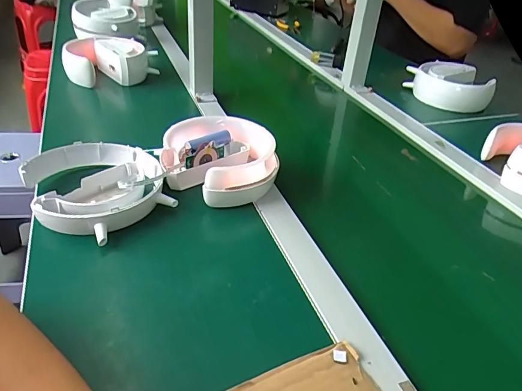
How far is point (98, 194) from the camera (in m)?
0.459
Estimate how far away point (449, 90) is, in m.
0.892
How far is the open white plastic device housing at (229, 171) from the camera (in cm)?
52.7
